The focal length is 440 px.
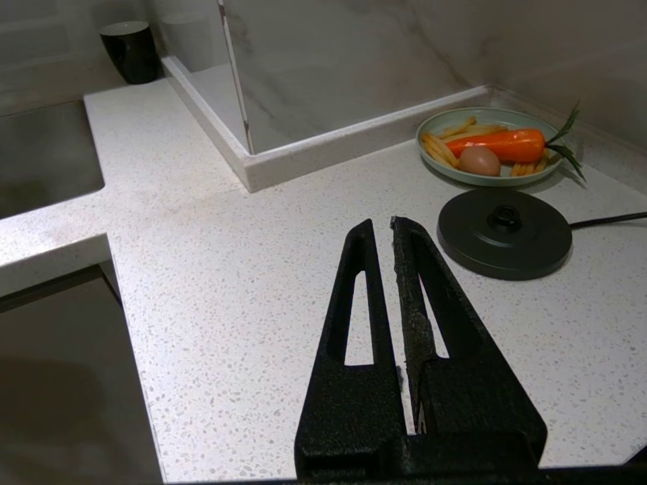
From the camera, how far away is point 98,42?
3.066 ft

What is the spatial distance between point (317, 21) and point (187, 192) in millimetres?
267

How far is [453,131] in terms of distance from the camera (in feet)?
2.062

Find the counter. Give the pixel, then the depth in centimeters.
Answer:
(246,283), 44.6 centimeters

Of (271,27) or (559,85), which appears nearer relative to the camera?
(271,27)

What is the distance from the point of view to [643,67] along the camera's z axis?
469 mm

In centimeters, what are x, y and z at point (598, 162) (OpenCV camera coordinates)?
(35.8, -10.4, 54.0)

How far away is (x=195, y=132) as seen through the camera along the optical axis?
0.711 m

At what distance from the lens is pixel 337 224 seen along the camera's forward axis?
1.653 feet

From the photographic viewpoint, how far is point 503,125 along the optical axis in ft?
2.064

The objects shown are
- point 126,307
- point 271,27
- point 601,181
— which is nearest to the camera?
point 126,307

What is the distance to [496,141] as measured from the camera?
21.30 inches

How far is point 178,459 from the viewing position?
1.044 feet

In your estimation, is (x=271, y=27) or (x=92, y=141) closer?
(x=271, y=27)

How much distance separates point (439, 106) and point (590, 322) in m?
0.389

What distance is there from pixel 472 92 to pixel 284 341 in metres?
0.496

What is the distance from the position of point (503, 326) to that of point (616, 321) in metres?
0.100

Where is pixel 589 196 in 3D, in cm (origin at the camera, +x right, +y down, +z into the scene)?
(32.2, -5.6, 50.3)
